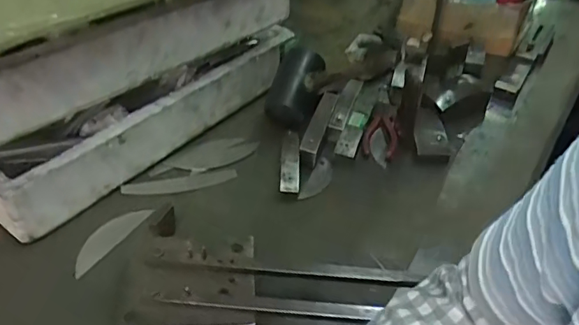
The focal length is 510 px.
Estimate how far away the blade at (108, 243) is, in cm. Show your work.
Edge pixels: (74, 278), (152, 209)
True span ≈ 12.5 cm
Apparent span = √((152 − 74)² + (278 − 209)²) = 104 px
Distance = focal length × true span ÷ apparent span = 510 × 12.5 ÷ 104 = 61.3 cm
